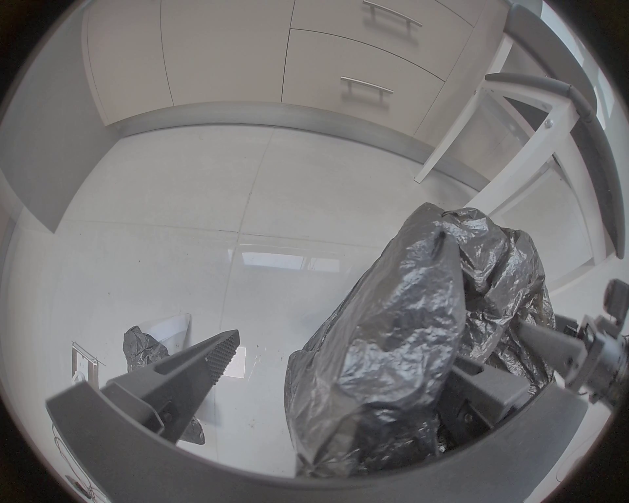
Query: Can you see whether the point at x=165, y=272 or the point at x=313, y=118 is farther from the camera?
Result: The more distant is the point at x=313, y=118.
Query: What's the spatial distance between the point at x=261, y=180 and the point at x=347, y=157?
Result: Just about 296 mm.
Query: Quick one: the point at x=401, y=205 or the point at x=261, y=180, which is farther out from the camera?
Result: The point at x=401, y=205 lies farther out.
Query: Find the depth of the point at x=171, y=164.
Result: Roughly 371 mm.
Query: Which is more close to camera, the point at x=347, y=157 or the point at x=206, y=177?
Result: The point at x=206, y=177 is nearer.
